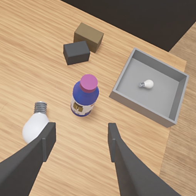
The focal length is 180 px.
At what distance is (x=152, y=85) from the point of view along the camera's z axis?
44.4cm

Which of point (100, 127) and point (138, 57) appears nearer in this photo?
point (100, 127)

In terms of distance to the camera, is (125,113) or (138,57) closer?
(125,113)

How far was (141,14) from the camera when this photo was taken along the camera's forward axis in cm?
71.3

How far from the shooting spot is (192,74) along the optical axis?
153.3 centimetres

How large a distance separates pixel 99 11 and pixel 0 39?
1.607 ft

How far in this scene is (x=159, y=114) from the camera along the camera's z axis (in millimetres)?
399

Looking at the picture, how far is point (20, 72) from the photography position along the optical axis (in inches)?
16.23

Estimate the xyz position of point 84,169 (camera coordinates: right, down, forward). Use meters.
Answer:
(-0.028, 0.145, 0.359)

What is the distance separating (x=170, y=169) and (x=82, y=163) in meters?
1.01

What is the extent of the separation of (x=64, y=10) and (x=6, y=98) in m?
0.31

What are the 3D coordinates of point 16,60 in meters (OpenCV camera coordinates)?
(-0.198, -0.092, 0.423)

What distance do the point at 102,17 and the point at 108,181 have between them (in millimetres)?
698

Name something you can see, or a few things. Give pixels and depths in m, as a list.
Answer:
- bottle (84, 95): 0.311 m
- tray (155, 96): 0.456 m
- bulb (35, 122): 0.323 m
- block (76, 52): 0.419 m

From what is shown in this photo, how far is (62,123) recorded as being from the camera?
38.6cm

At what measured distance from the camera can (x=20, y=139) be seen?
35.6cm

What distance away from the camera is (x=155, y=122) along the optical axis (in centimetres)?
43.1
